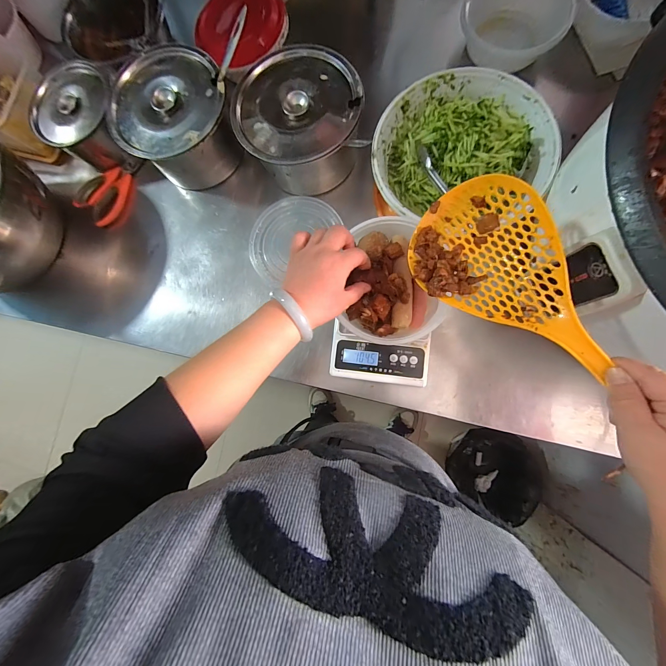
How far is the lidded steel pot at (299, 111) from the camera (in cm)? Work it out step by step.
Edges: (299, 44), (299, 196)
Physical size ≈ 24.6 cm
Size in the image = 196 - 44 = 152 px
Focal length ≈ 310 px
Distance from the camera = focal length × physical size / size in the image = 310 × 24.6 / 152 = 50.2 cm
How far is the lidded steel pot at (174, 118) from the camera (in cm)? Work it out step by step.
Edges: (178, 45), (179, 187)
Physical size ≈ 24.8 cm
Size in the image = √((179 - 178)² + (187 - 45)²) = 142 px
Distance from the camera = focal length × physical size / size in the image = 310 × 24.8 / 142 = 54.1 cm
